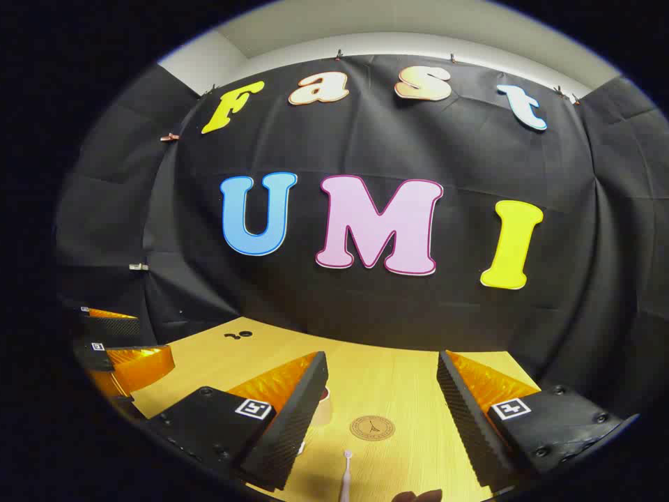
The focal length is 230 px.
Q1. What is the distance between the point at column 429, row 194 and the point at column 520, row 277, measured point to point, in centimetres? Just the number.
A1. 40.9

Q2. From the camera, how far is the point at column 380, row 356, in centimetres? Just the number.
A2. 60.9

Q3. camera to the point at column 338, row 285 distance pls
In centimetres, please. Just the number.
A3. 69.4

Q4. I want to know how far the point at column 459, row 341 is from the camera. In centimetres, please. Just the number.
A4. 59.7

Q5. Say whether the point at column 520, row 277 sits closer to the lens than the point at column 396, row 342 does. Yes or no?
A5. Yes.

